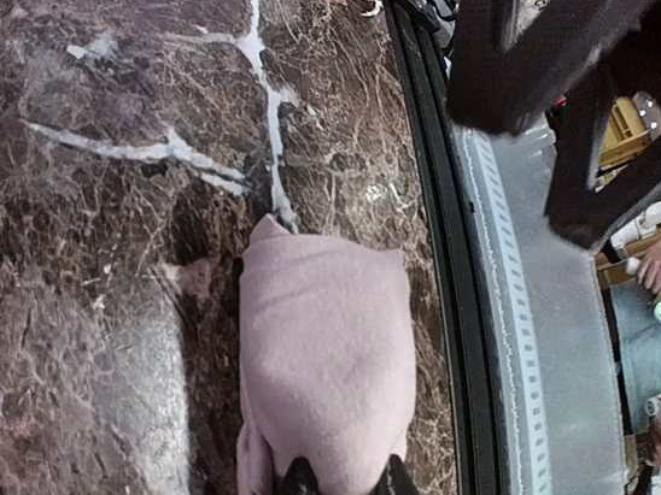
Work out how far the spot at pixel (x=632, y=36) is from the camera's viewpoint. [cm] Use a full sentence.
Looking through the camera, the spot at pixel (x=632, y=36) is about 9.0cm away.
How much distance separates the camera from the spot at pixel (x=314, y=293) in cm? Use a full sentence.
The distance between the lens and the spot at pixel (x=314, y=293) is 9.2cm.
Please compare the spot at pixel (x=464, y=51) and the spot at pixel (x=100, y=264) and say which is nearer to the camera. Use a full sentence.
Weighing the spot at pixel (x=464, y=51) against the spot at pixel (x=100, y=264) for camera distance, the nearer is the spot at pixel (x=464, y=51).
Distance of the spot at pixel (x=154, y=405) from the lens in cm? Use a full sentence.
The camera is separated from the spot at pixel (x=154, y=405) by 8.8cm.
How far is the spot at pixel (x=464, y=51) away from the spot at pixel (x=154, y=405) in cm? Use a full sentence.
distance from the spot at pixel (x=464, y=51) to the spot at pixel (x=154, y=405) is roughly 10.2cm
Depth of the spot at pixel (x=275, y=418) from the viewer in cm? Use a full sentence.
The camera sees the spot at pixel (x=275, y=418) at a depth of 8.4cm.
Tell me if the spot at pixel (x=41, y=183) is nearer to the camera than 15cm. Return a boolean.
True
